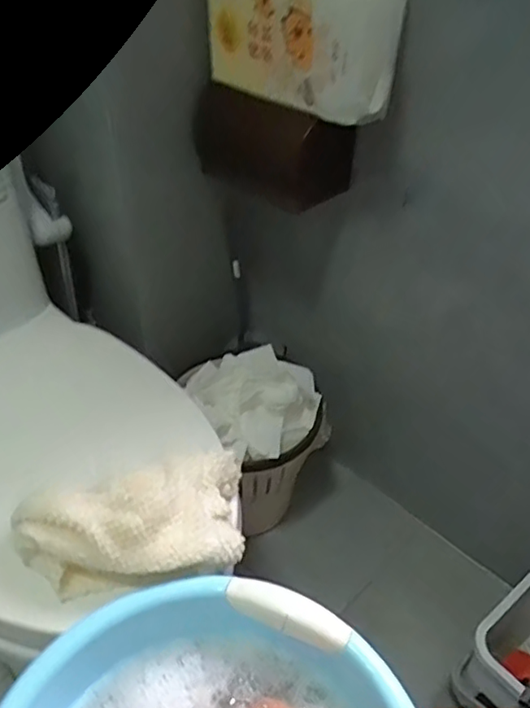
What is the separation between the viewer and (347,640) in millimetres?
482

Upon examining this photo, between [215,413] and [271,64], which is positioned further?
[215,413]

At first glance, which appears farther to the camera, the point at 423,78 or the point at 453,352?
the point at 453,352

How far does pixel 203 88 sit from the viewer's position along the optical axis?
2.748ft

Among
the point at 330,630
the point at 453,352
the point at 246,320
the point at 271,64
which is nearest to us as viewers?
the point at 330,630

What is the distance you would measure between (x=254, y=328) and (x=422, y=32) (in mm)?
574

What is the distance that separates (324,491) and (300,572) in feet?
0.515

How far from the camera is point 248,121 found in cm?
83.1

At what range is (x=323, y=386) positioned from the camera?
117.7 cm

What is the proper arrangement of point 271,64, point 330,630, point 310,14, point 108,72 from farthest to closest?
point 108,72 → point 271,64 → point 310,14 → point 330,630

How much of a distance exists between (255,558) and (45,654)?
1.970ft

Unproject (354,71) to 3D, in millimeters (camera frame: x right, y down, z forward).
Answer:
(99, -315, 685)

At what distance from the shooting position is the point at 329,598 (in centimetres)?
101.8

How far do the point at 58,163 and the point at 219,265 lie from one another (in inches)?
11.86

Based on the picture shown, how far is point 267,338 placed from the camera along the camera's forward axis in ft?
3.768

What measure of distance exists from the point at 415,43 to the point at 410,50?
0.013 m

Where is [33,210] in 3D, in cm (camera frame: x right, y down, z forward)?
(-34.8, -21.5, 88.7)

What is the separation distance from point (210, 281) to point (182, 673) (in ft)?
2.193

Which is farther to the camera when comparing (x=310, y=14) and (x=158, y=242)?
(x=158, y=242)

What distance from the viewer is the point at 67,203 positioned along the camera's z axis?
3.220ft

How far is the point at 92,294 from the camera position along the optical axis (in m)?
1.042

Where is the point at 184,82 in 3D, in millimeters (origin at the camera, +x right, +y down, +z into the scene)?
(-113, -374, 838)

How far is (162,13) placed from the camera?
2.574 ft
